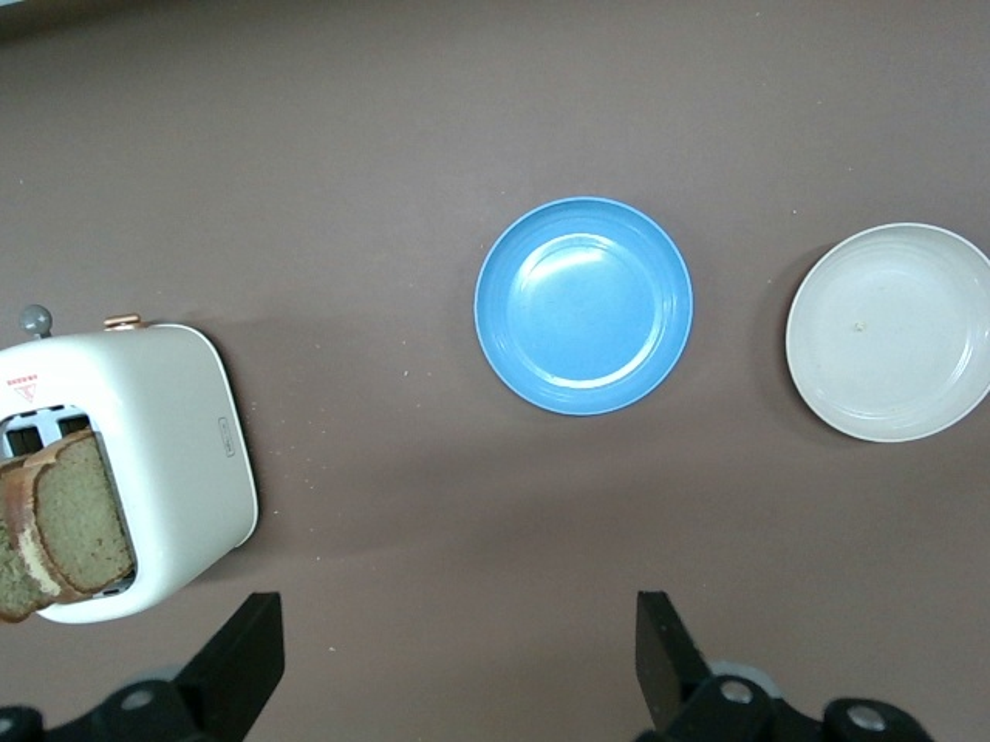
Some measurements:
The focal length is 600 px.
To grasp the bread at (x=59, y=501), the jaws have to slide left.
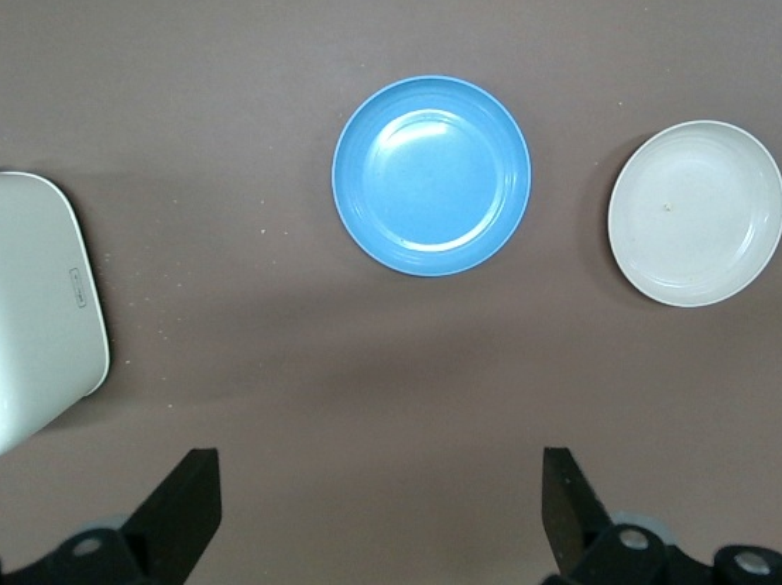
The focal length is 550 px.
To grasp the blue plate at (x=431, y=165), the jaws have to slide right.
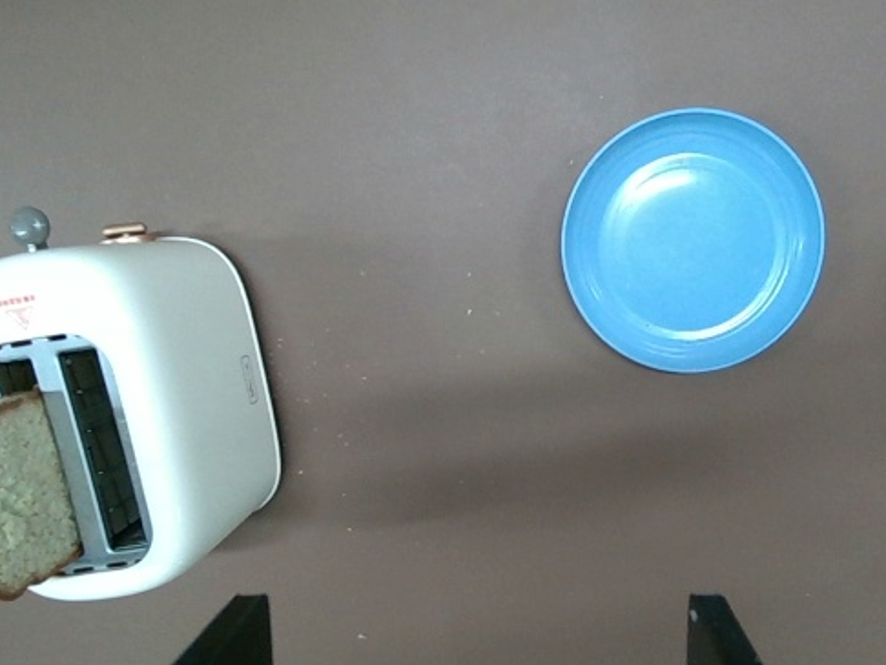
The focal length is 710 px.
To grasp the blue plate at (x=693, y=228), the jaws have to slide right.
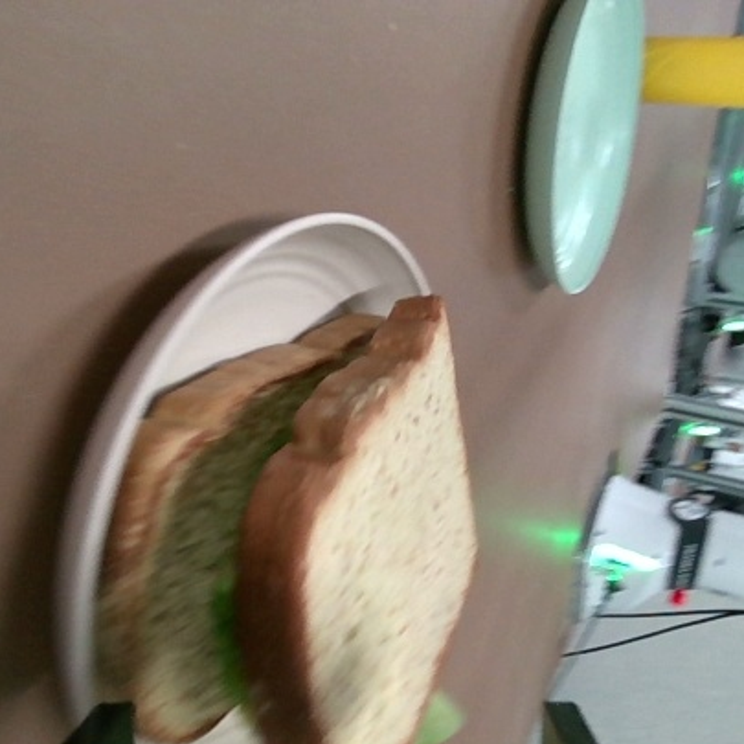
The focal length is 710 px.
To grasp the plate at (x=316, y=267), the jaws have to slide left.
